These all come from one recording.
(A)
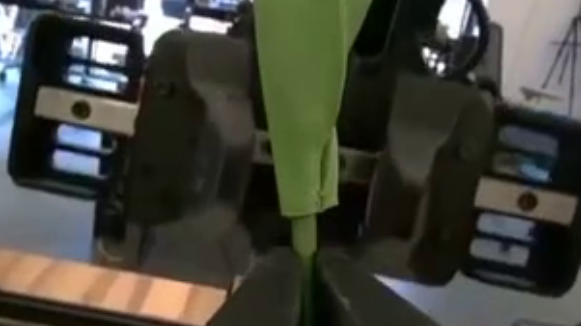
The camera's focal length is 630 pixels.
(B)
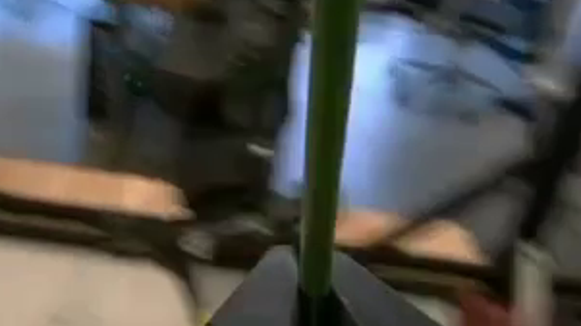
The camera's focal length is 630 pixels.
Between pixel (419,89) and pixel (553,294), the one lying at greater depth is pixel (419,89).
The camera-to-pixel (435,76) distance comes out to 167.1 in.
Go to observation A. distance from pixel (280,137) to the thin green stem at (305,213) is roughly 0.5 in
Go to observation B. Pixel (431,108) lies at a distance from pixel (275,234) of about 134.7 in.
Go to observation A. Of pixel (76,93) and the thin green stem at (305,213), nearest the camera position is the thin green stem at (305,213).
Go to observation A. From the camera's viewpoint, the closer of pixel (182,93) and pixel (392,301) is pixel (392,301).
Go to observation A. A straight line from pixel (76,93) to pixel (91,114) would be 0.3 in long.
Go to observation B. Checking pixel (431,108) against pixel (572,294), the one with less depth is pixel (572,294).
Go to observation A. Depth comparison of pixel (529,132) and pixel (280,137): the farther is pixel (529,132).
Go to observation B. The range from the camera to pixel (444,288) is 33.7 in.
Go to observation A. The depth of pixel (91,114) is 7.5 in.
